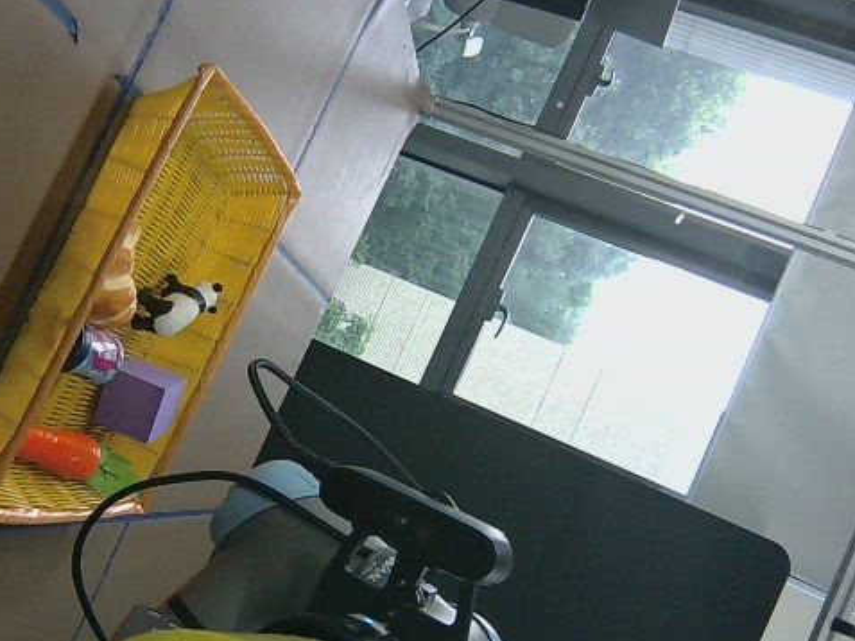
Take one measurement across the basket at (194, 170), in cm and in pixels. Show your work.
True size ≈ 40.2 cm
Edges: (31, 522), (242, 99)
Size in pixels = √((242 − 31)² + (522 − 99)²) = 473 px
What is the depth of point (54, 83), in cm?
59.8
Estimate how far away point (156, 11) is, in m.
0.674
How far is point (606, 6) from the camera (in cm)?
130.2
